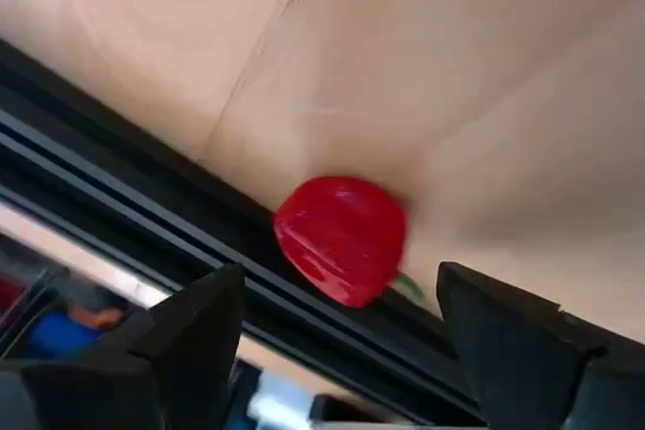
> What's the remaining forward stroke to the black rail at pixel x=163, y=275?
~4.3 centimetres
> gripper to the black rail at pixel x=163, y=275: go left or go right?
left
